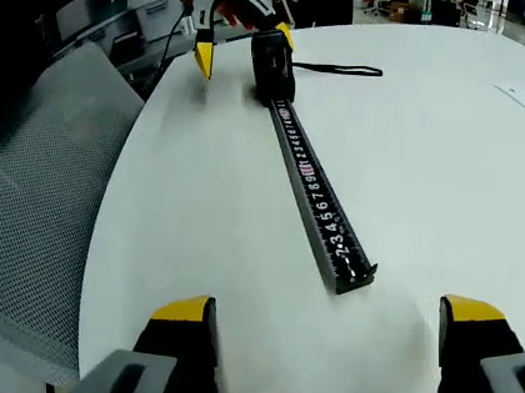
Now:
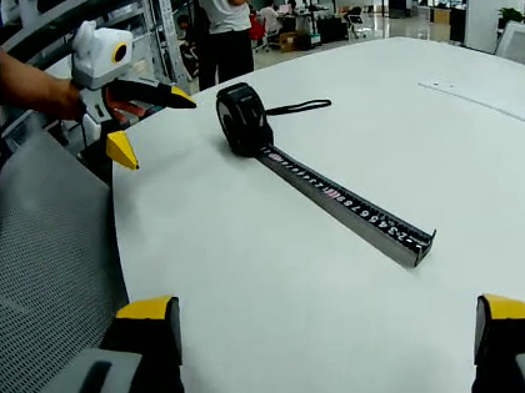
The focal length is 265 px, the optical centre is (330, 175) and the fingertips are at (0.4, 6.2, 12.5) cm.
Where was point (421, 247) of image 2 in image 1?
[354, 276]
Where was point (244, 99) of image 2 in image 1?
[270, 46]
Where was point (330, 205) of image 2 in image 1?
[296, 182]
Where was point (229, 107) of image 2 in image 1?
[256, 51]
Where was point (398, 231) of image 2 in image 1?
[342, 243]
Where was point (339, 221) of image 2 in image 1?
[296, 203]
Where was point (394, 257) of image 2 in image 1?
[323, 273]
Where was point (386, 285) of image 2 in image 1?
[304, 303]
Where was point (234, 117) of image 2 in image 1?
[258, 62]
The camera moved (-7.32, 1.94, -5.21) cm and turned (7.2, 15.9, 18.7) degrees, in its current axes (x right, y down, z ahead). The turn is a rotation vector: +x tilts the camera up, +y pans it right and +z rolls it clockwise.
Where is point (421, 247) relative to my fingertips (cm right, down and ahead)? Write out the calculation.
Match in image 1: (354, 276)
Lens distortion: small
Corrected for the turn = (354, 276) rotated by (-7.2, -15.9, -18.7) degrees = (319, 314)
Parallax in x = 319 - 421 = -102 px
Pixels from centre = 319 - 330 = -11 px
Depth = (focal length * move right - pixels from centre * move ahead) / parallax = (265 * (-7.32) - (-11) * (-5.21)) / (-102) = (-1939.8 - 57.31) / (-102) = -1997.11 / (-102) = 19.6 cm
Right of the camera ≈ 7.2 cm
Down from the camera ≈ 5.7 cm
Offset = (right, down, depth) - fingertips = (7.2, 5.7, 19.6) - (0.4, 6.2, 12.5) = (6.8, -0.5, 7.1) cm
Is that point where the fingertips would close? no
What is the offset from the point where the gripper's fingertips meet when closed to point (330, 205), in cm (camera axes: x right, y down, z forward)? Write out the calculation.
Match in image 1: (296, 182)
Lens distortion: small
Corrected for the turn = (296, 182) rotated by (-7.2, -15.9, -18.7) degrees = (227, 241)
Parallax in x = 227 - 330 = -103 px
Pixels from centre = 227 - 330 = -103 px
Depth = (focal length * move right - pixels from centre * move ahead) / parallax = (265 * (-7.32) - (-103) * (-5.21)) / (-103) = (-1939.8 - 536.63) / (-103) = -2476.43 / (-103) = 24.0 cm
Right of the camera = (x - centre x) * depth / focal length = (330 - 330) * 24.0 / 265 = 0.0 cm
Down from the camera = (y - centre y) * depth / focal length = (205 - 175) * 24.0 / 265 = 2.7 cm
Offset = (right, down, depth) - fingertips = (0.0, 2.7, 24.0) - (0.4, 6.2, 12.5) = (-0.4, -3.5, 11.5) cm
Is that point where the fingertips would close? no
